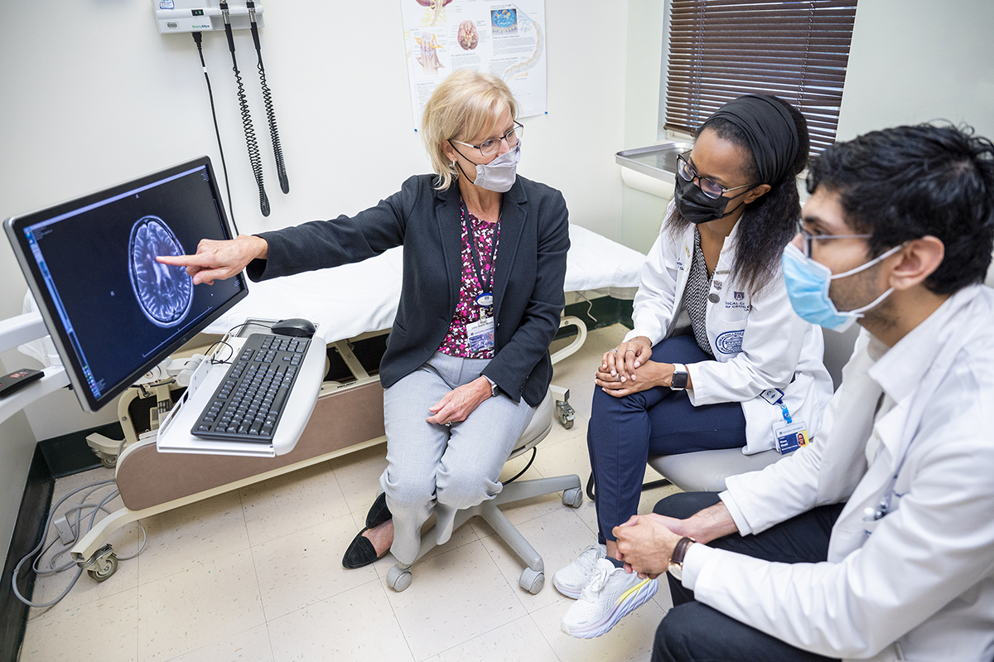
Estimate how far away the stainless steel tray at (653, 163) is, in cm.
247.3
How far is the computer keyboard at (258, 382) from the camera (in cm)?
130.3
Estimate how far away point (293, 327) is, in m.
1.577
